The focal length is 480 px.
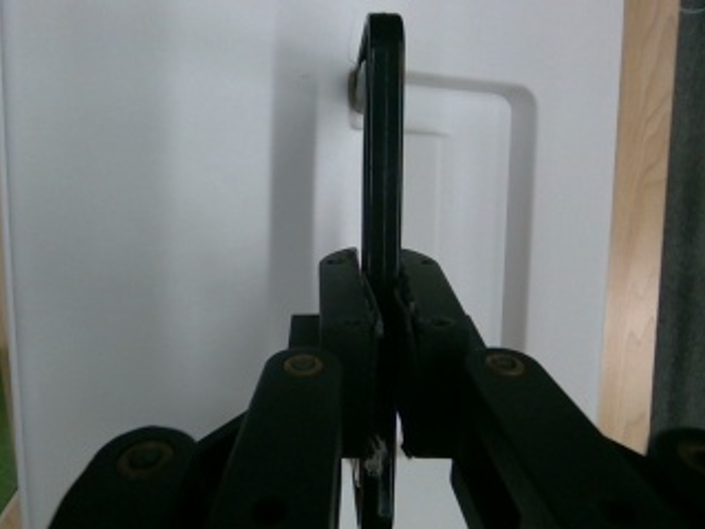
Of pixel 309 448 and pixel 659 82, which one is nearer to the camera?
pixel 309 448

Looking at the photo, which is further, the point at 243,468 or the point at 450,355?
the point at 450,355

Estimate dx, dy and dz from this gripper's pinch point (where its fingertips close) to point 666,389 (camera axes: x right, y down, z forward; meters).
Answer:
(0.809, 0.317, 1.150)

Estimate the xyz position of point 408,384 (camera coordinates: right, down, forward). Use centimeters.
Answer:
(0.9, 2.0, 8.0)

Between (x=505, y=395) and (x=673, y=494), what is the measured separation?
2.1cm

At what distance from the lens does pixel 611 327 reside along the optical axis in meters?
0.380

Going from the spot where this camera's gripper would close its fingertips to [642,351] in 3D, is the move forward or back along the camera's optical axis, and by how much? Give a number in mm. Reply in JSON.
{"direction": "forward", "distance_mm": 277}

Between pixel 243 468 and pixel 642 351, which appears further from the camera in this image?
pixel 642 351

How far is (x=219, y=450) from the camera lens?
65 millimetres

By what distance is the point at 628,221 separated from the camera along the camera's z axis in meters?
0.376

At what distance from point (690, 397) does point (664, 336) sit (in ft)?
0.669

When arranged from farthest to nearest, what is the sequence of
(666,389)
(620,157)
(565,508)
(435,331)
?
(666,389) → (620,157) → (435,331) → (565,508)

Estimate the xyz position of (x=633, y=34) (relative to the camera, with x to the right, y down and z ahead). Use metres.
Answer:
(0.210, -0.173, 0.363)

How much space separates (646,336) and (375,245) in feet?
1.254

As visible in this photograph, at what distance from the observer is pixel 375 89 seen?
88 mm

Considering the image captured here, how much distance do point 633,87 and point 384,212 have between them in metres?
0.366

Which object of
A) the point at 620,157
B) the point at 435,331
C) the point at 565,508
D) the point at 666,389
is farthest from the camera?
the point at 666,389

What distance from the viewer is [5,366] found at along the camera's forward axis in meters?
0.252

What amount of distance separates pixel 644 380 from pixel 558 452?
15.95 inches

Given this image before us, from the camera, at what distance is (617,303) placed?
37.9 cm

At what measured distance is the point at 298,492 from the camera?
50 mm

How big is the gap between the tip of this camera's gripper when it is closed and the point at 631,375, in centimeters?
36.2

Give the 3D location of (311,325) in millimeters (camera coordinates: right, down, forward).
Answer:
(-8, 12, 93)

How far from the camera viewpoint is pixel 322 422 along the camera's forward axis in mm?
61

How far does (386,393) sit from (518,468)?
0.036 m

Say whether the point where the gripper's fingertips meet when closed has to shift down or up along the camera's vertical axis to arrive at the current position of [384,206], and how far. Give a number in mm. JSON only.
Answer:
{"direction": "up", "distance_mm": 17}

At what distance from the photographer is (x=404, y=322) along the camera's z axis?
84mm
